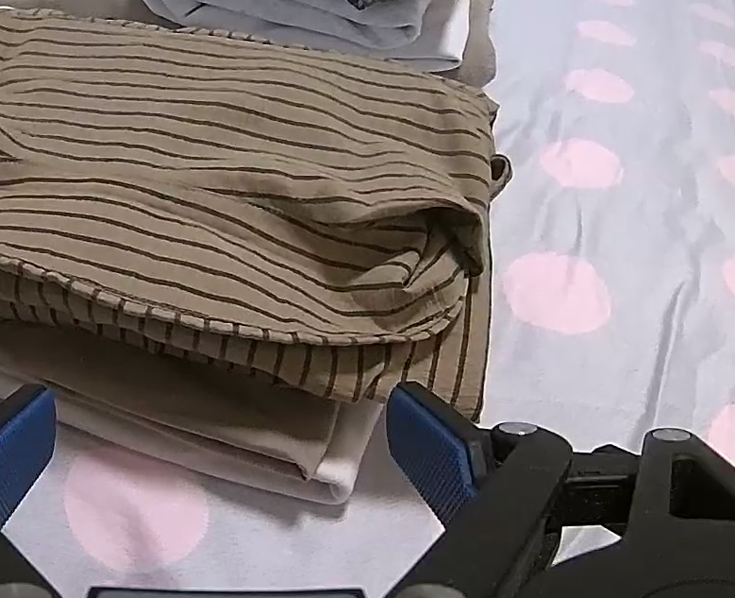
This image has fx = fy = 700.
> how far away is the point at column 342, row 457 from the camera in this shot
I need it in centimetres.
Around 27.6 centimetres.
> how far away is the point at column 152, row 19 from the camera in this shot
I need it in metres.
0.507 metres.
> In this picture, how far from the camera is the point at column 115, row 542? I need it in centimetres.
Its depth is about 26.1 centimetres.
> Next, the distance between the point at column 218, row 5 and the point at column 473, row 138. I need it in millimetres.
It's about 273 millimetres.
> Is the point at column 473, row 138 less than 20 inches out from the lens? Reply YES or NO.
YES
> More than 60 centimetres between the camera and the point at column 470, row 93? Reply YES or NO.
NO
